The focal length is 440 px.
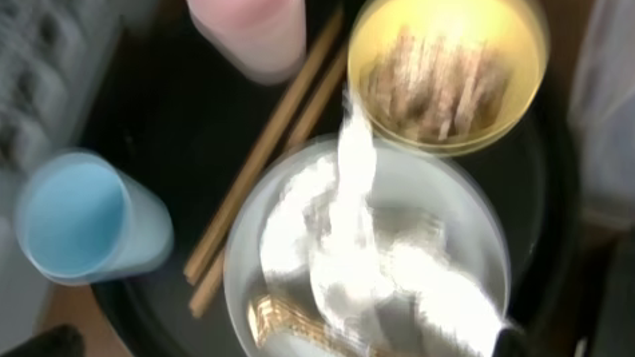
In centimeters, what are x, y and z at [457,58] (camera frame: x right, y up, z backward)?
(10.1, 8.7, -32.5)

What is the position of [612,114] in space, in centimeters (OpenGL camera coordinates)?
(17.6, 3.8, -27.2)

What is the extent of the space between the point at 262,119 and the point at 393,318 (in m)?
0.178

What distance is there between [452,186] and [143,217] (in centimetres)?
21.1

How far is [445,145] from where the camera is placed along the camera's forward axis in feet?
0.958

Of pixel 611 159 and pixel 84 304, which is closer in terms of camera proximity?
pixel 611 159

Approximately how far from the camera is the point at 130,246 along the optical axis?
0.870 ft

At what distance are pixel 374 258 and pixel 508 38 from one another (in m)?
0.175

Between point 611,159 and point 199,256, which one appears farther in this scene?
point 199,256

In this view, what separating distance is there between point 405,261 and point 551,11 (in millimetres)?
217

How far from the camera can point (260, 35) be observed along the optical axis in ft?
0.922

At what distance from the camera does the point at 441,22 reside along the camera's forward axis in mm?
330

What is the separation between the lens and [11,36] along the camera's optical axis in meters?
0.280

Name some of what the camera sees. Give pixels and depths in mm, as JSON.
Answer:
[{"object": "pale grey plate", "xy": [239, 252], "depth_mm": 316}, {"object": "blue cup", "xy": [80, 218], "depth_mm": 288}, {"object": "yellow bowl", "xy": [358, 50], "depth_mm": 309}, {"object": "crumpled white napkin", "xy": [356, 240], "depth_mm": 314}, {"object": "chopsticks", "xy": [261, 151], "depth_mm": 338}]

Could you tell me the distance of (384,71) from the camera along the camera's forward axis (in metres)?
0.326

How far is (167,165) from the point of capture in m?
0.348

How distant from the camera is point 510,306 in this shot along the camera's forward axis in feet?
0.949

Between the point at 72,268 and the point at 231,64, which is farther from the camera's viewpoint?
the point at 231,64
